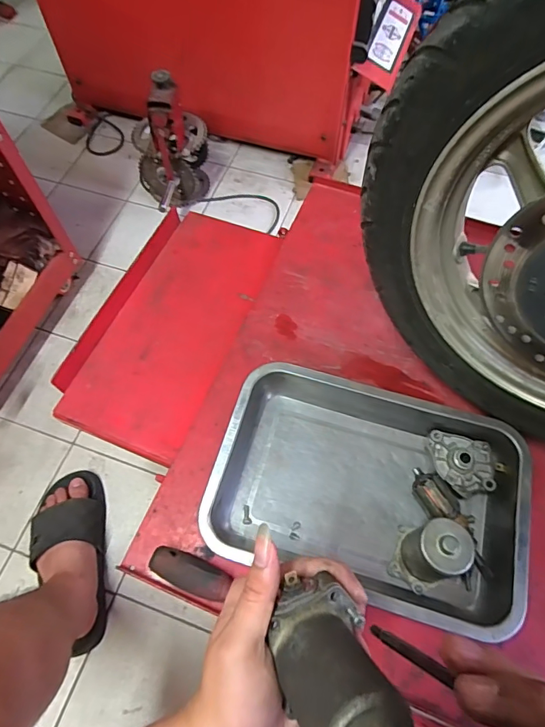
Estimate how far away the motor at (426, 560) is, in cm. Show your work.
Edge pixels: (389, 573), (472, 536)
Physical size ≈ 8.7 cm
Size in pixels = √((472 - 389)² + (573 - 536)²) = 91 px
Focal length ≈ 450 px
Depth = focal length × physical size / size in pixels = 450 × 8.7 / 91 = 43.0 cm
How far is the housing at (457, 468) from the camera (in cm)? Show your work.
Edge pixels: (431, 460), (495, 460)
Physical size ≈ 7.0 cm
Size in pixels = 495 - 431 = 64 px
Depth = focal length × physical size / size in pixels = 450 × 7.0 / 64 = 49.2 cm
